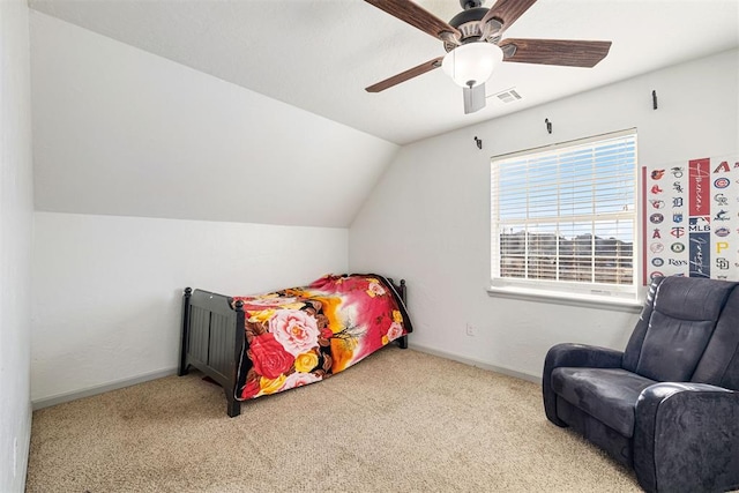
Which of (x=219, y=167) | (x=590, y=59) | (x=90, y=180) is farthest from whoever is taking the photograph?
(x=219, y=167)

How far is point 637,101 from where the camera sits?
2.40 m

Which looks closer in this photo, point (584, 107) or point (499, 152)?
point (584, 107)

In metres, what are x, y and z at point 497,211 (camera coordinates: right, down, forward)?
(1.22, -0.33, 3.22)

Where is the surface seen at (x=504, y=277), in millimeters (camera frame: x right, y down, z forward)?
(1271, 295, 3174)

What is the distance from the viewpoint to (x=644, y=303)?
2.29 metres

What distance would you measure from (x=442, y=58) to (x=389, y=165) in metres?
2.54

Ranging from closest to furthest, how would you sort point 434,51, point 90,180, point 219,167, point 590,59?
point 590,59, point 434,51, point 90,180, point 219,167

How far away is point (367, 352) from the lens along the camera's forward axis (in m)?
3.27

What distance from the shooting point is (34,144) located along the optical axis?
2.15 metres

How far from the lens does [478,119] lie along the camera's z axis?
3.13 metres

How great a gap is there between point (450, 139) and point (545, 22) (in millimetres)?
1669

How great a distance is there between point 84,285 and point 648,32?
411 cm

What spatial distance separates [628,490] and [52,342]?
3.69m

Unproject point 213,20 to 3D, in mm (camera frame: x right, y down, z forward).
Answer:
(-808, -1168, 1734)

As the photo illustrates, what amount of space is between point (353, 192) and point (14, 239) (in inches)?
120

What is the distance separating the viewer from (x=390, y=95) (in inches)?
102

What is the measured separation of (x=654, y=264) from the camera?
2.34 metres

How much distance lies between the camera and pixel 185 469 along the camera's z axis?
69.6 inches

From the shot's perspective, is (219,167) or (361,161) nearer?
(219,167)

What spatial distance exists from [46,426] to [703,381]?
3.86 metres

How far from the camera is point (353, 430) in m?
2.14

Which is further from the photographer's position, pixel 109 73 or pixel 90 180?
pixel 90 180
